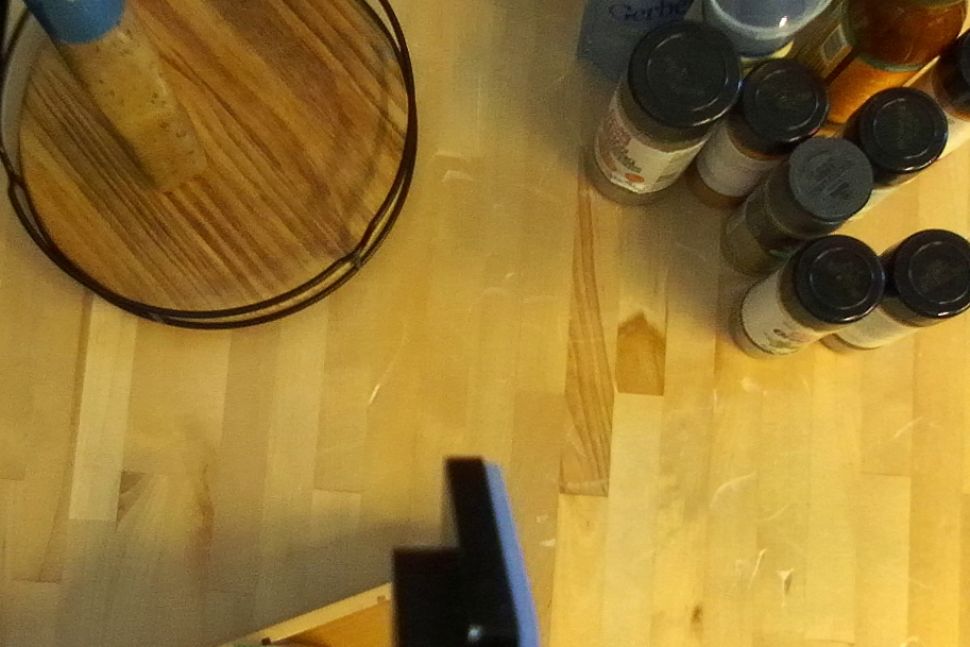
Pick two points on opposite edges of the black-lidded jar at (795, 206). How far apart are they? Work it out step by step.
Physical span ≈ 4.0 cm
Opposite edges: (767, 174), (820, 235)
Span in the image = sqrt((820 - 767)^2 + (235 - 174)^2) = 81 px
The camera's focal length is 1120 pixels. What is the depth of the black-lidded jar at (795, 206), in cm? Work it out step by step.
Distance = focal length * physical span / span in the image = 1120 * 4.0 / 81 = 55.3 cm
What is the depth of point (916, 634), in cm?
62.2
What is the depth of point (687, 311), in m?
0.649
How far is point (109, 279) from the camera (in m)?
0.643
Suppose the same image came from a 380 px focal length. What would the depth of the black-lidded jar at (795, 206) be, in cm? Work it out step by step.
Distance = focal length * physical span / span in the image = 380 * 4.0 / 81 = 18.8 cm
